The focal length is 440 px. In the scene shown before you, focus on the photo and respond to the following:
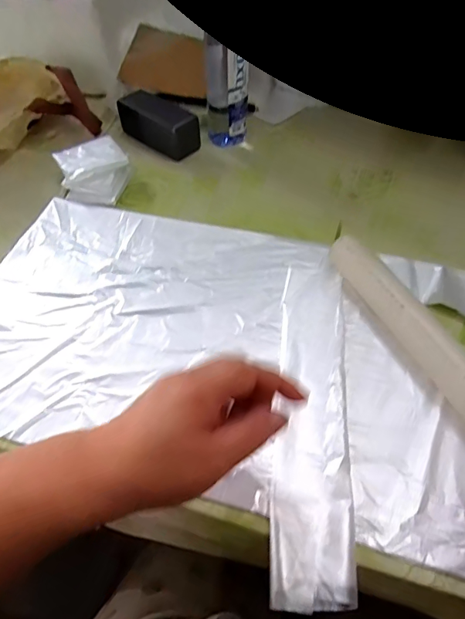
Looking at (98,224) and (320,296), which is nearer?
(320,296)

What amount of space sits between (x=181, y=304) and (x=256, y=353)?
0.334 feet

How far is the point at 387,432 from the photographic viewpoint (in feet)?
1.240

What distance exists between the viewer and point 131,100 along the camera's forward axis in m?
0.652

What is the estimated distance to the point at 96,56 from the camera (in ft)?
2.301

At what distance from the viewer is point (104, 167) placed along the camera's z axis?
597 millimetres

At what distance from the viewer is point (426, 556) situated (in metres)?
0.319

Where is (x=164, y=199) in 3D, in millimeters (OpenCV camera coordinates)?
(-93, -149, 598)

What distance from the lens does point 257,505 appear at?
34.8 centimetres

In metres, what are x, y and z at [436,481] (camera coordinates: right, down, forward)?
(0.163, 0.137, 0.351)

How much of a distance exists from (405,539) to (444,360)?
5.81 inches

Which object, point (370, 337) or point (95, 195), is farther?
point (95, 195)

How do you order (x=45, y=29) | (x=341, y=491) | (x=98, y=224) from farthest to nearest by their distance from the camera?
1. (x=45, y=29)
2. (x=98, y=224)
3. (x=341, y=491)

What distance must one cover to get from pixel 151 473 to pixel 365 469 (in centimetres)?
19.4

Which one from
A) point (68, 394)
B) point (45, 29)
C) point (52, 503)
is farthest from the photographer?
point (45, 29)

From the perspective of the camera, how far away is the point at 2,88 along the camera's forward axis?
2.124 ft

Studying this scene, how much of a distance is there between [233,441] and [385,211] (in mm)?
410

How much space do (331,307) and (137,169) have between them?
36.0 cm

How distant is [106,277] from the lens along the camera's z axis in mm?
512

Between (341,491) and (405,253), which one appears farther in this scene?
(405,253)

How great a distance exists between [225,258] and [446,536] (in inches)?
13.43

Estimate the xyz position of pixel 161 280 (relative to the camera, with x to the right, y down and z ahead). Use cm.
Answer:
(-8.1, -3.3, 49.9)

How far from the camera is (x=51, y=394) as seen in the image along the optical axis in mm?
422
